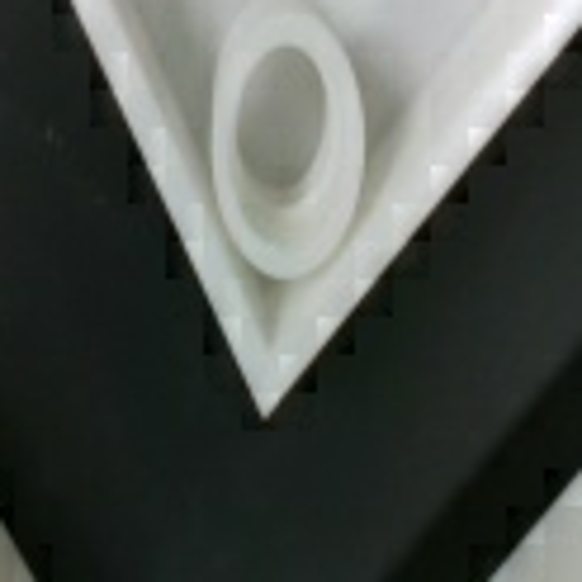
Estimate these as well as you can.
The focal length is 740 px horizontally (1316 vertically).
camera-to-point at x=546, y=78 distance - 19.0 cm
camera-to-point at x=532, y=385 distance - 20.5 cm
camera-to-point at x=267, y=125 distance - 18.0 cm
